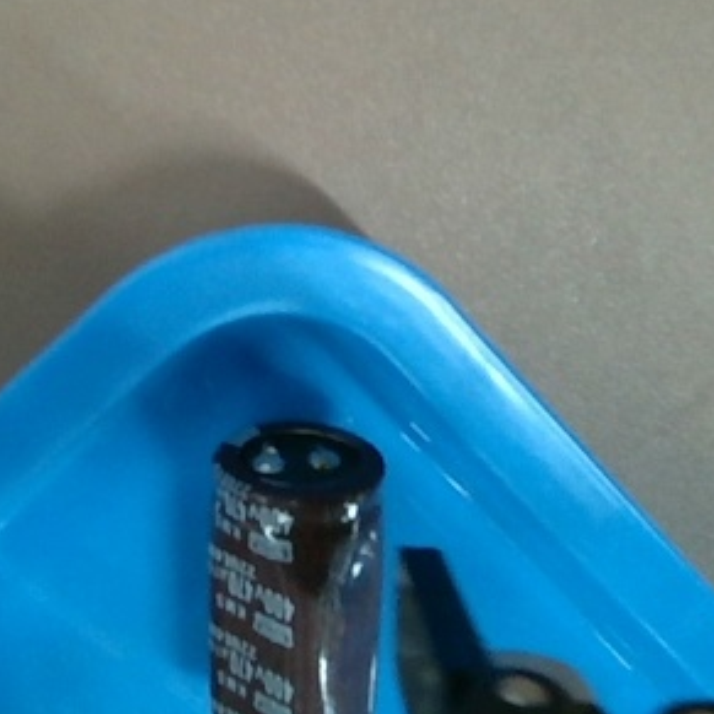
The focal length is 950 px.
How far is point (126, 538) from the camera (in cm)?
18.0
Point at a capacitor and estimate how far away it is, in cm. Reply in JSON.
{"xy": [298, 626], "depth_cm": 14.5}
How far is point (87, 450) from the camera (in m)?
0.174
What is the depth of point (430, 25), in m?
0.162
